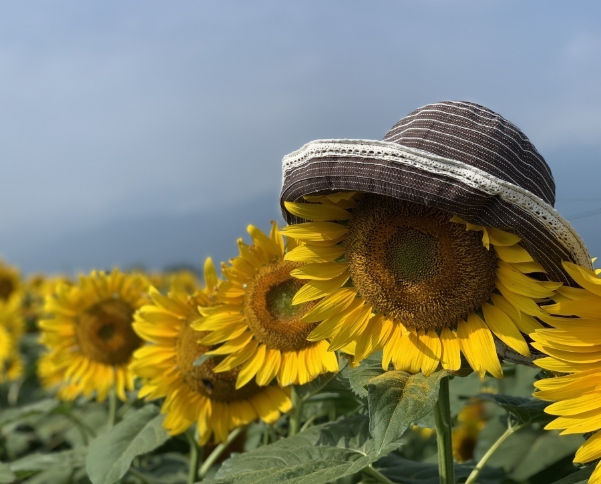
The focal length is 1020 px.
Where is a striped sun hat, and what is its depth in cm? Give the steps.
Position in the image: (449, 175)
Edge pixels: (294, 151), (579, 237)
Size in the image = √((579 - 294)² + (237 - 151)²) = 298 px
Real size ≈ 30.3 cm
Depth = focal length × real size / size in the image = 1020 × 30.3 / 298 = 103.7 cm
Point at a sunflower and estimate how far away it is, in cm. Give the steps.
Position in the image: (412, 282)
Edge pixels: (284, 234), (540, 324)
Size in the image = √((540 - 284)² + (324 - 234)²) = 271 px
Real size ≈ 29.6 cm
Depth = focal length × real size / size in the image = 1020 × 29.6 / 271 = 111.4 cm
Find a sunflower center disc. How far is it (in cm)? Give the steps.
Position in the image: (417, 262)
Edge pixels: (348, 225), (486, 300)
Size in the image = √((486 - 348)² + (300 - 225)²) = 157 px
Real size ≈ 17.0 cm
Depth = focal length × real size / size in the image = 1020 × 17.0 / 157 = 110.4 cm
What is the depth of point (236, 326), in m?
1.421
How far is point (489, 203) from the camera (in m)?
1.009
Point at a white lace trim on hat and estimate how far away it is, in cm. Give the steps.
Position in the image: (450, 171)
Edge pixels: (306, 145), (581, 238)
Size in the image = √((581 - 306)² + (238 - 145)²) = 290 px
Real size ≈ 29.0 cm
Depth = focal length × real size / size in the image = 1020 × 29.0 / 290 = 102.0 cm
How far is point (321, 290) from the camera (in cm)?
118.8
